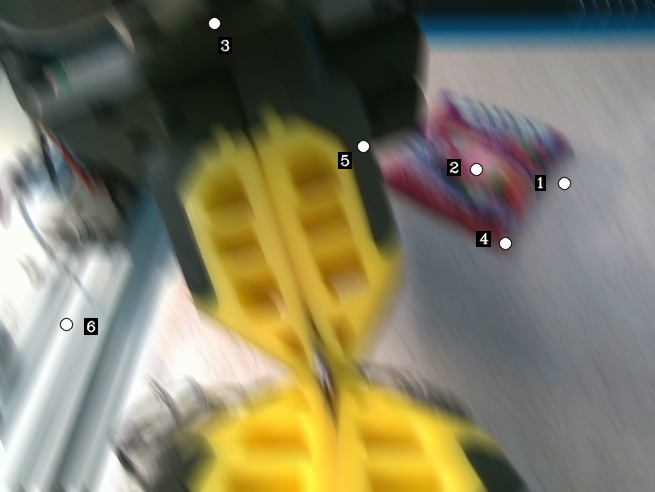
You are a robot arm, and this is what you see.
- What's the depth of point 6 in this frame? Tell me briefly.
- The range from the camera to point 6 is 0.302 meters.
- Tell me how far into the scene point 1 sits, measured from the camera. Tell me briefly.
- The distance from the camera to point 1 is 0.379 meters.
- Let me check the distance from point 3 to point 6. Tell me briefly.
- The distance separating point 3 and point 6 is roughly 0.292 meters.
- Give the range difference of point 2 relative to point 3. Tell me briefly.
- The depth gap between point 3 and the farther point 2 is 0.260 meters.
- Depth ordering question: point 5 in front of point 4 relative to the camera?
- yes
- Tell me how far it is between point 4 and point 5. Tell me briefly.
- The distance of point 4 from point 5 is about 0.286 meters.
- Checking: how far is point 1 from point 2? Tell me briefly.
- Straight-line distance, point 1 to point 2: 0.097 meters.
